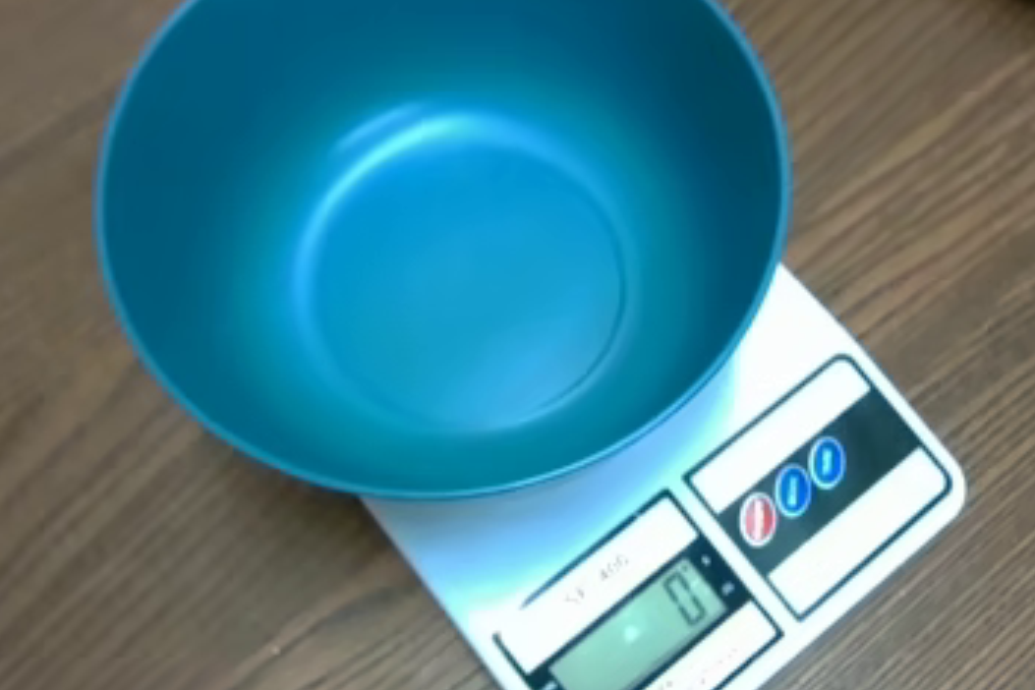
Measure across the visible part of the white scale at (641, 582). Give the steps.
Physical span ≈ 15.1 cm
Edge pixels: (482, 663), (873, 369)
Apparent span = √((873 − 482)² + (663 − 369)²) = 489 px
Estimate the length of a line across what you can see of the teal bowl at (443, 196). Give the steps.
Physical span ≈ 16.6 cm
Edge pixels: (95, 200), (788, 200)
Apparent span = 788 − 95 = 693 px
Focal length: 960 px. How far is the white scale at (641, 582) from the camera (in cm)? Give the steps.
Distance = focal length × physical span / apparent span = 960 × 15.1 / 489 = 29.6 cm
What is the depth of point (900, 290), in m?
0.337
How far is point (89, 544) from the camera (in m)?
0.302
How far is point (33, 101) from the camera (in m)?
0.354
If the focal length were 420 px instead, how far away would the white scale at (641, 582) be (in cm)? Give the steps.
Distance = focal length × physical span / apparent span = 420 × 15.1 / 489 = 13.0 cm
